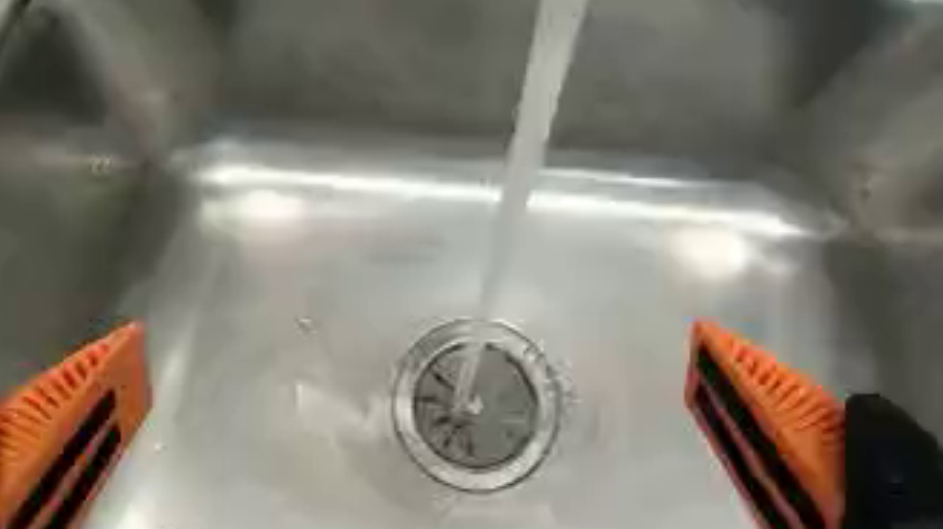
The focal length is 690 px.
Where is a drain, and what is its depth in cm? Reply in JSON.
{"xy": [484, 449], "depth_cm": 46.9}
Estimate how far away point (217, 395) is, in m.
0.482
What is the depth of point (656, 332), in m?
0.491
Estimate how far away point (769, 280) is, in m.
0.495
